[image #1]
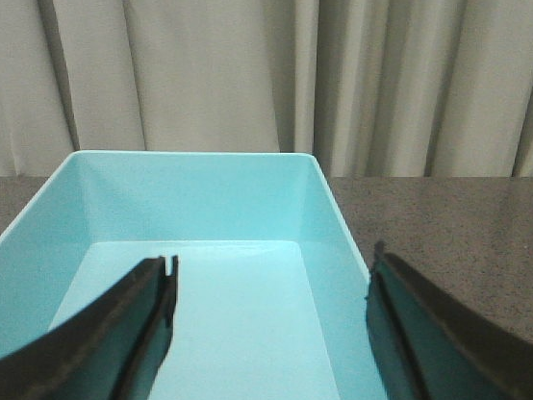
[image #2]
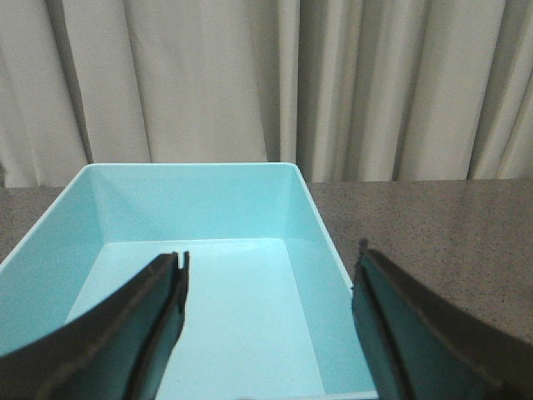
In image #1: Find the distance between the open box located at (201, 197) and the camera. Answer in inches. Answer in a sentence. The range from the camera to the open box located at (201, 197) is 19.0 in.
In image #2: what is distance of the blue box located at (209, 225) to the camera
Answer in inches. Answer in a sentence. The camera is separated from the blue box located at (209, 225) by 19.5 in.
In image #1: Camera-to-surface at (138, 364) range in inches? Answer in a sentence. Looking through the camera, the surface at (138, 364) is about 3.7 in away.
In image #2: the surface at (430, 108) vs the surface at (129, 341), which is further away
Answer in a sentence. When the surface at (430, 108) and the surface at (129, 341) are compared by camera distance, the farther is the surface at (430, 108).
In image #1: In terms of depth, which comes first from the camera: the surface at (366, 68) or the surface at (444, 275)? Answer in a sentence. Comparing how far the surface at (366, 68) and the surface at (444, 275) are from the camera, the nearer is the surface at (444, 275).
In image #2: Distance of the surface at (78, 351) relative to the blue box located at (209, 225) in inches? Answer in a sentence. Taking depth into account, the blue box located at (209, 225) and the surface at (78, 351) are 17.0 in apart.
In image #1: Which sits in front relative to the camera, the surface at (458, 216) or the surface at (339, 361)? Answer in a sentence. Between the surface at (458, 216) and the surface at (339, 361), the one more in the foreground is the surface at (339, 361).
